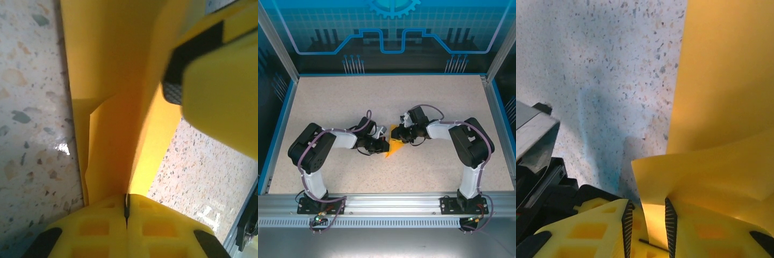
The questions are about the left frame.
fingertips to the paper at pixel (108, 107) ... 4.6 cm
